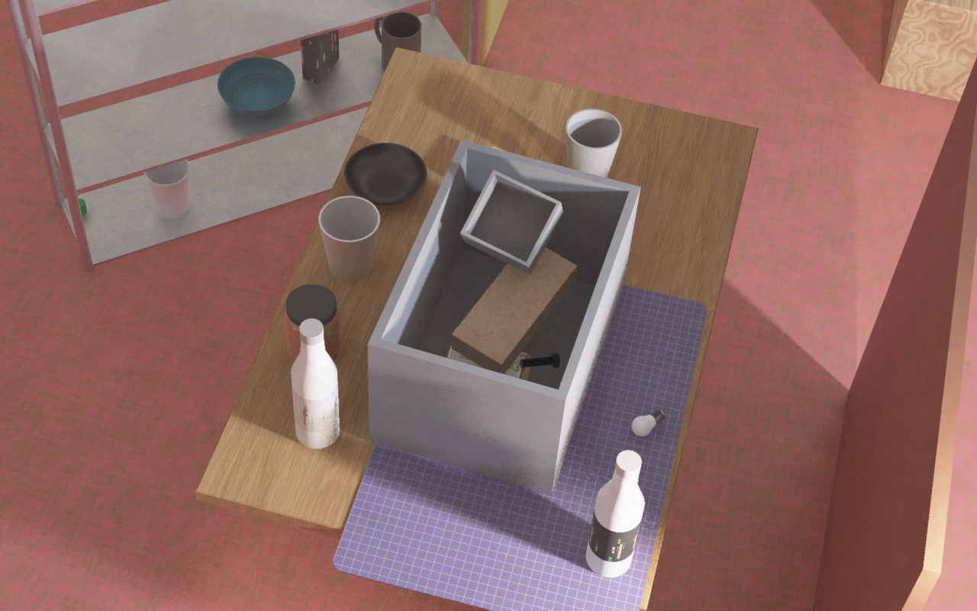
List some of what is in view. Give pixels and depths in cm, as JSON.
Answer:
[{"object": "box", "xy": [513, 311], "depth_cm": 221.8}, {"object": "bolt", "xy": [541, 361], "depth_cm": 222.1}]

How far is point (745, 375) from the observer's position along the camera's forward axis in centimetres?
313.8

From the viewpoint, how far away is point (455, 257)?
2412 millimetres

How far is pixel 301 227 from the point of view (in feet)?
10.876

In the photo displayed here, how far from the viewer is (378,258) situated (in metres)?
2.432

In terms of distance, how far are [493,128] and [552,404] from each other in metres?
0.713

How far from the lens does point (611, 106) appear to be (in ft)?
8.712

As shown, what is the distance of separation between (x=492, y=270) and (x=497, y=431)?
0.375 m

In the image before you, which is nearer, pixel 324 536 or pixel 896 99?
pixel 324 536

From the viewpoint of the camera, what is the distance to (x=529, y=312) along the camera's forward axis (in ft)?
7.276

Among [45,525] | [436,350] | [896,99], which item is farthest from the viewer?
[896,99]

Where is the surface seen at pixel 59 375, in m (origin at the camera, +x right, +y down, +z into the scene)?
(-0.806, 0.131, 3.061)

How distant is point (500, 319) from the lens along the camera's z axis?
7.257ft

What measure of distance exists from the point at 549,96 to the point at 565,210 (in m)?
0.409

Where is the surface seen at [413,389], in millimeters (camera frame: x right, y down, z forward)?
(-97, 109, 2101)

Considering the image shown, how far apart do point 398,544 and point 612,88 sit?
172.3 centimetres

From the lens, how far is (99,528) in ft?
9.389

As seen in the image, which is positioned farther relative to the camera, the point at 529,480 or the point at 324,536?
the point at 324,536
